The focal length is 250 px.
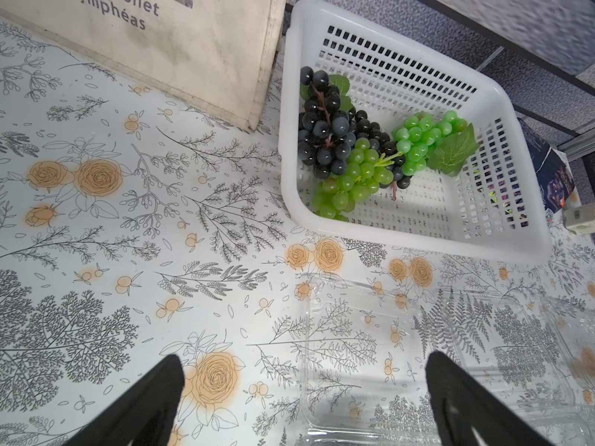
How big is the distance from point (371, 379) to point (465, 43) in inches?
20.40

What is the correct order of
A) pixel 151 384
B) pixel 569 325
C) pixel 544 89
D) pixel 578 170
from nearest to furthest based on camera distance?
pixel 151 384, pixel 569 325, pixel 544 89, pixel 578 170

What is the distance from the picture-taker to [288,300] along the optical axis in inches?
11.16

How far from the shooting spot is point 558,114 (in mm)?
548

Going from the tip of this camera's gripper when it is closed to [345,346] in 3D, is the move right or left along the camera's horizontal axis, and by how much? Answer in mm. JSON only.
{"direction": "right", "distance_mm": 54}

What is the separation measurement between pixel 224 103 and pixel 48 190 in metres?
0.196

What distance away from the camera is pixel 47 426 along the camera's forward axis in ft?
0.644

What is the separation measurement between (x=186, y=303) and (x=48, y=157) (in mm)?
189

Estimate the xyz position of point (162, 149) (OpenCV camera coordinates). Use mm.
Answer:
(-151, -77, 285)

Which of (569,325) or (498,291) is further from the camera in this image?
(569,325)

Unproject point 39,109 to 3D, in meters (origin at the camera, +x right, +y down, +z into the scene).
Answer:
(-0.260, -0.107, 0.256)

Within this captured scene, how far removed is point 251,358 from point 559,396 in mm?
475

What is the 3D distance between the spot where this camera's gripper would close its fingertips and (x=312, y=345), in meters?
0.199

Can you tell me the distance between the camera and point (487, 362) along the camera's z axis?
35.0 centimetres

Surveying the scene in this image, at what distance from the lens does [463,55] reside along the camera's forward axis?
44.1 cm

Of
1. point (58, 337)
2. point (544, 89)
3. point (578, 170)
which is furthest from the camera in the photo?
point (578, 170)

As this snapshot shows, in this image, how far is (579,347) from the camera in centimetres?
42.2

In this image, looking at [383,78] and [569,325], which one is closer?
[383,78]

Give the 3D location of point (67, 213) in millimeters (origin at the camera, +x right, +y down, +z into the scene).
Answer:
(-216, -9, 239)

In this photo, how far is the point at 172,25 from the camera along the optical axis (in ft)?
0.874

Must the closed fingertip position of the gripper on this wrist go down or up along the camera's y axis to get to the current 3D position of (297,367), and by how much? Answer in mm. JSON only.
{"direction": "down", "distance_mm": 94}

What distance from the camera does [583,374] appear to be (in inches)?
15.98

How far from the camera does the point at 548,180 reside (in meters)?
0.447

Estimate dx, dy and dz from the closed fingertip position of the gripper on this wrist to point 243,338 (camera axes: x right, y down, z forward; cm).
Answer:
(-5.7, 6.0, 16.2)

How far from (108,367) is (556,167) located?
728mm

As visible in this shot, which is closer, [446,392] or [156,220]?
[446,392]

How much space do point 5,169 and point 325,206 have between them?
0.304m
